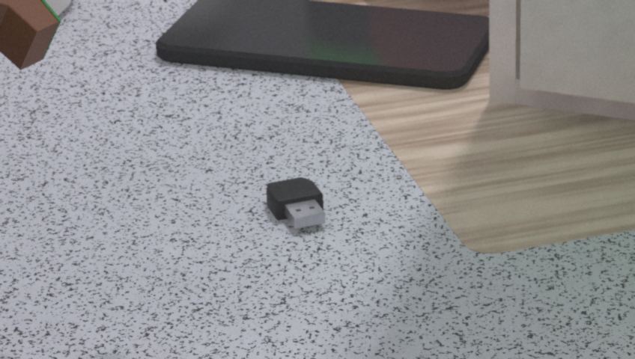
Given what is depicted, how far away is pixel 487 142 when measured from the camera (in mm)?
811

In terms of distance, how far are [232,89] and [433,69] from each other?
8.6cm

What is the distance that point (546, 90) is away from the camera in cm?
82.2

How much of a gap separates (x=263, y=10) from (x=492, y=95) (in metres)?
0.13

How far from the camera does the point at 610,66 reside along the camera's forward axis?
806mm

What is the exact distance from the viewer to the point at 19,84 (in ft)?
2.89

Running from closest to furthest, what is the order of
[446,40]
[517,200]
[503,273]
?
[503,273] < [517,200] < [446,40]

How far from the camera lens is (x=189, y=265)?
0.73 meters

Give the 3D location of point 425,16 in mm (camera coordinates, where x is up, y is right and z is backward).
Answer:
(73, 49, -911)

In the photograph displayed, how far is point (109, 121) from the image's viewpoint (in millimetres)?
843

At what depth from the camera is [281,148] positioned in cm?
81.4

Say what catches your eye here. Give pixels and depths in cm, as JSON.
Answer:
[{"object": "plug", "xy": [296, 202], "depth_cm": 75.6}]

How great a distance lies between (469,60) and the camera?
866 mm

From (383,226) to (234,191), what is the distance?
65 mm

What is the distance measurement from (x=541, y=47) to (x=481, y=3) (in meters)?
0.14

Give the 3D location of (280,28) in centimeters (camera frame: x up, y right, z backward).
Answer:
(6.7, -1.7, -90.5)

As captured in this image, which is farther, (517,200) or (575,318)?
(517,200)

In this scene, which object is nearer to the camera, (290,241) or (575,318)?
(575,318)
